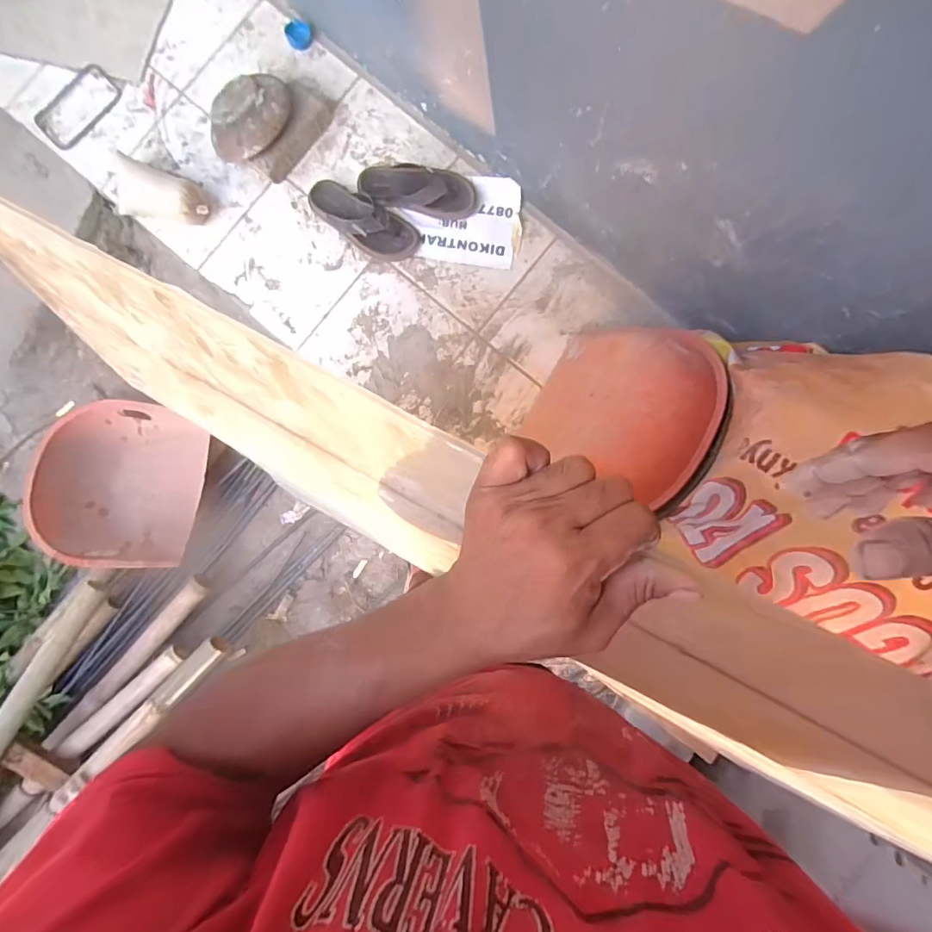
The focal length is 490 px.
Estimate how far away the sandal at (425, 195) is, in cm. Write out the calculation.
Opposite edges: (358, 178), (478, 200)
Real size ≈ 28.3 cm
Size in the image = √((478 − 358)² + (200 − 178)²) = 122 px
Depth = focal length × real size ÷ size in the image = 490 × 28.3 ÷ 122 = 113.7 cm
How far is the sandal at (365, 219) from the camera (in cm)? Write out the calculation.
Opposite edges: (312, 187), (414, 254)
Real size ≈ 28.2 cm
Size in the image = √((414 − 312)² + (254 − 187)²) = 122 px
Depth = focal length × real size ÷ size in the image = 490 × 28.2 ÷ 122 = 113.3 cm
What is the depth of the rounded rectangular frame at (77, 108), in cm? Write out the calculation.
Opposite edges: (48, 140), (111, 77)
Real size ≈ 21.6 cm
Size in the image = √((111 − 48)² + (140 − 77)²) = 89 px
Depth = focal length × real size ÷ size in the image = 490 × 21.6 ÷ 89 = 118.9 cm
